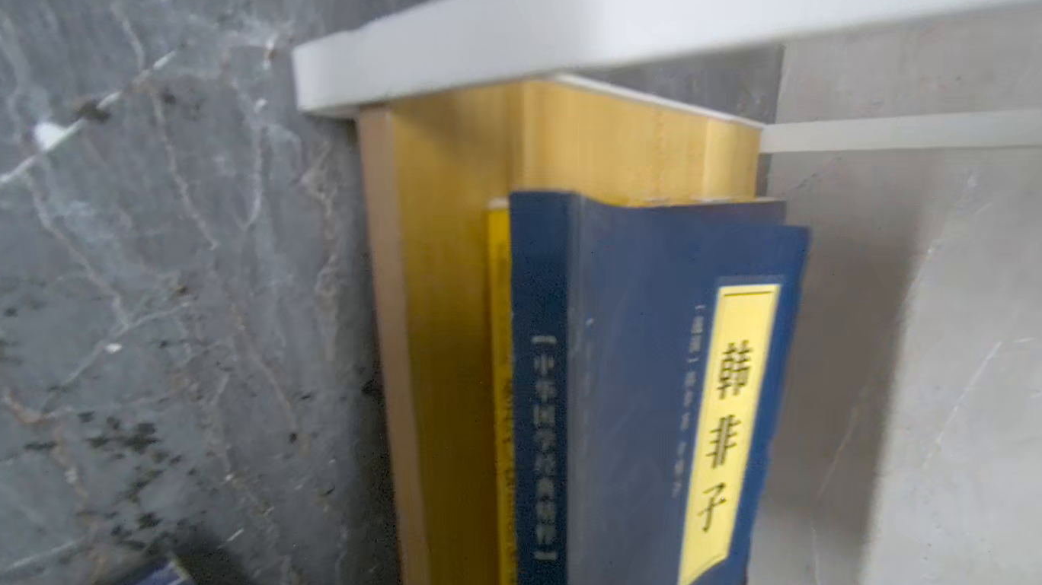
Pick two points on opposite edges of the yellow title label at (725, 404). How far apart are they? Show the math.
Real span ~ 9.0 cm
Edges: (693, 582), (748, 284)
Apparent span = sqrt((748 - 693)**2 + (582 - 284)**2) = 303 px
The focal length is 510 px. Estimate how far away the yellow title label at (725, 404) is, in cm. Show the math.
Distance = focal length * real span / apparent span = 510 * 9.0 / 303 = 15.1 cm
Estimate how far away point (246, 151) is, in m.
0.112
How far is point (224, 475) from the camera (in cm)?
12.1
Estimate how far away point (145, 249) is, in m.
0.102
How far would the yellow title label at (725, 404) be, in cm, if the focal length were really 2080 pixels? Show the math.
Distance = focal length * real span / apparent span = 2080 * 9.0 / 303 = 61.8 cm
